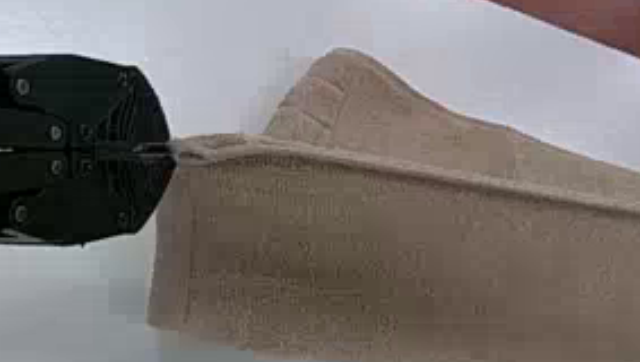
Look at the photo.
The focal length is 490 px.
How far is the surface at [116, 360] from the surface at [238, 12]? Roughly 258 millimetres.
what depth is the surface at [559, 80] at Roughly 471 millimetres.
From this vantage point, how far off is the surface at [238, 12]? Roughly 372 millimetres.
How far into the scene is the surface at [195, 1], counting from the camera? Roughly 364 millimetres.
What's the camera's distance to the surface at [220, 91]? Roughly 324 millimetres.
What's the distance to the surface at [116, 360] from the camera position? Roughly 225 millimetres.
